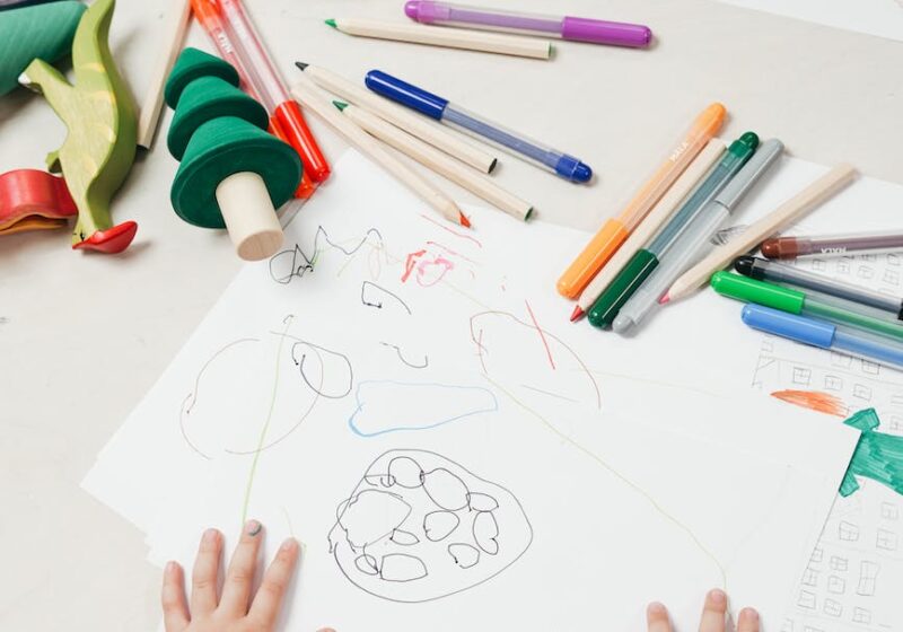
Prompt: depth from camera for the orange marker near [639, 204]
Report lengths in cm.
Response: 73.8 cm

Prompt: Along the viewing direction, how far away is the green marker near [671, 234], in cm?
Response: 72.8 cm

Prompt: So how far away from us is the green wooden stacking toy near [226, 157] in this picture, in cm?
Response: 71.2 cm

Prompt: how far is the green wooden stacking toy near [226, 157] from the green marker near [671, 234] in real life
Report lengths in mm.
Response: 248 mm

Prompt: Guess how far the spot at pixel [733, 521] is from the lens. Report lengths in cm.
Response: 65.0 cm

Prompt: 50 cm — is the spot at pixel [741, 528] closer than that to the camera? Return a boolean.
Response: false

